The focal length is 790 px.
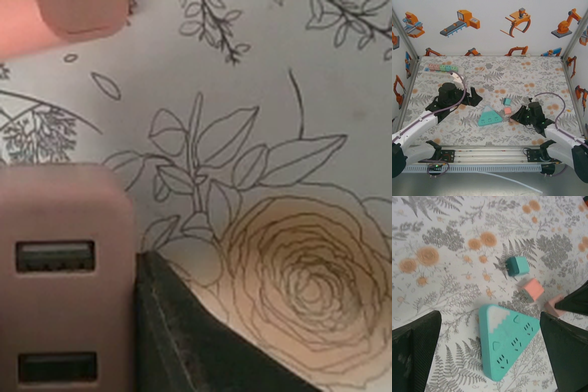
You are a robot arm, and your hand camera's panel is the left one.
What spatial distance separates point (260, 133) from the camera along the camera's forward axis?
15.3cm

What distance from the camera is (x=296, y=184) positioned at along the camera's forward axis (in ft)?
0.496

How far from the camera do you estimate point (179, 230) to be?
0.554ft

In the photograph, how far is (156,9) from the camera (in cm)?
15.7

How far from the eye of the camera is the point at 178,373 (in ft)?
0.294

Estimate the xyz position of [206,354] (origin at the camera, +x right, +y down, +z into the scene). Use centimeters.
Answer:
(0.1, 1.9, 9.5)

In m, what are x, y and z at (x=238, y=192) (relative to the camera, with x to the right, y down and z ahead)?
(0.008, -0.001, 0.159)

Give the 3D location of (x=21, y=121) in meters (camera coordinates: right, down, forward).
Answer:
(-0.042, -0.018, 0.186)

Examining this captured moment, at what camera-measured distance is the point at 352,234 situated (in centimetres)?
14.8

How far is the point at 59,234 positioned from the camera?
4.90 inches

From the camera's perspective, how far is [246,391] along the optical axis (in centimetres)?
8.4

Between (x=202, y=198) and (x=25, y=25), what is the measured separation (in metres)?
0.050

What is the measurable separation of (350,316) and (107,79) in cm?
6.8

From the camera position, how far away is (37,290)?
124 mm
